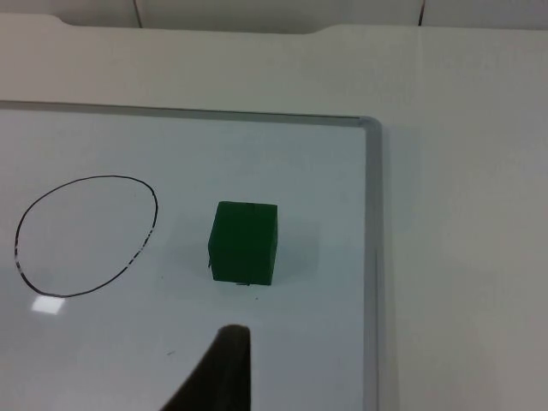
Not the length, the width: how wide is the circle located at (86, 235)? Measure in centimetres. 13.1 cm.
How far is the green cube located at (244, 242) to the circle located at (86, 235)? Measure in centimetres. 16.7 cm.
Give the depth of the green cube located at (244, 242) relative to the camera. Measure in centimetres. 39.5 cm.
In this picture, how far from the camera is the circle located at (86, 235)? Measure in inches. 18.7 in.
